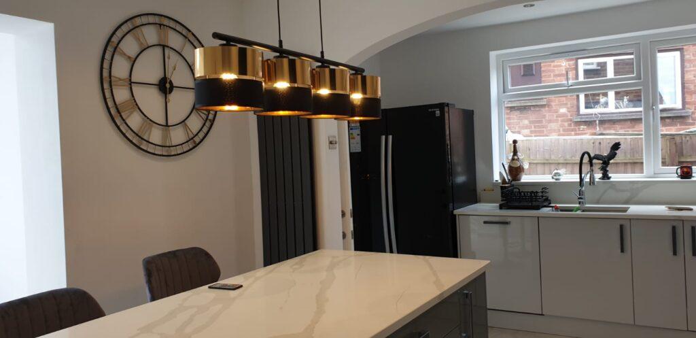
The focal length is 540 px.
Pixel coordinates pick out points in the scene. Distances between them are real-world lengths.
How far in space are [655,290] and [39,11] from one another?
3938 mm

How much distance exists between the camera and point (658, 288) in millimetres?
3520

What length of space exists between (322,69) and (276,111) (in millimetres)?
293

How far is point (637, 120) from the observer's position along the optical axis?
4.34m

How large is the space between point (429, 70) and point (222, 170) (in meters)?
2.31

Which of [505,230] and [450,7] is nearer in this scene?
[450,7]

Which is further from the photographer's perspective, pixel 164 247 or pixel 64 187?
pixel 164 247

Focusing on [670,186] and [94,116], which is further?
[670,186]

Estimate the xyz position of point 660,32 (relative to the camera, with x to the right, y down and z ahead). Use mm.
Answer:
(2412, -1047, 4164)

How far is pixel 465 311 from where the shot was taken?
84.8 inches

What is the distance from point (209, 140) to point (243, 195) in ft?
1.58

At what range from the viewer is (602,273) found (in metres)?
3.69

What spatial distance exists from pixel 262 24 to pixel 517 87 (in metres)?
2.35

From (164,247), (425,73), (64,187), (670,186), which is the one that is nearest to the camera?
(64,187)

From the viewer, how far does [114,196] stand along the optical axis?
296cm

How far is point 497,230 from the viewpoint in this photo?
4090mm

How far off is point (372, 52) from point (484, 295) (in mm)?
1773

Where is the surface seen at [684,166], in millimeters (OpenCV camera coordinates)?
(2524, -20, 4059)

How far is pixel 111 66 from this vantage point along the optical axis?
2.94m

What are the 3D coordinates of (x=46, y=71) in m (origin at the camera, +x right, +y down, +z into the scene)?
(-1.53, -0.49, 2.74)

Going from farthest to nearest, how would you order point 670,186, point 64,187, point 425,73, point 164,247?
point 425,73, point 670,186, point 164,247, point 64,187

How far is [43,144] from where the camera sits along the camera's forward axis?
278cm

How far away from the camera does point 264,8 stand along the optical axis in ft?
12.4
